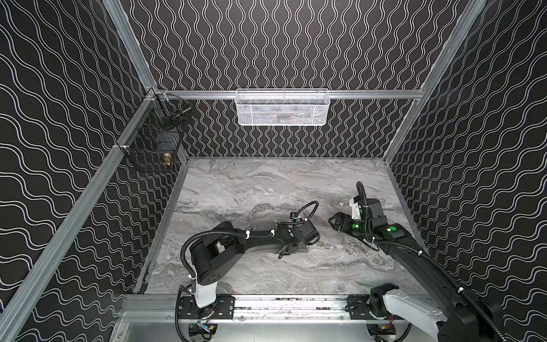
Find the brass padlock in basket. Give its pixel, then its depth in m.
(167, 156), 0.828 m
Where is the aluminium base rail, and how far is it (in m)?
(136, 309), 0.770 m
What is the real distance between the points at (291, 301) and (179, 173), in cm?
89.0
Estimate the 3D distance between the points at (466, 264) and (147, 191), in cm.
123.9
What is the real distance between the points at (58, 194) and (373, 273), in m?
1.03
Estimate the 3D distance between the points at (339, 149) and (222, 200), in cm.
70.7
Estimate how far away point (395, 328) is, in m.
0.73
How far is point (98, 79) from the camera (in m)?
0.65
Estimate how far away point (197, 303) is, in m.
0.62
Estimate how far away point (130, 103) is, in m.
0.81
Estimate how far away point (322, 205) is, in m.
1.03
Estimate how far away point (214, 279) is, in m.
0.48
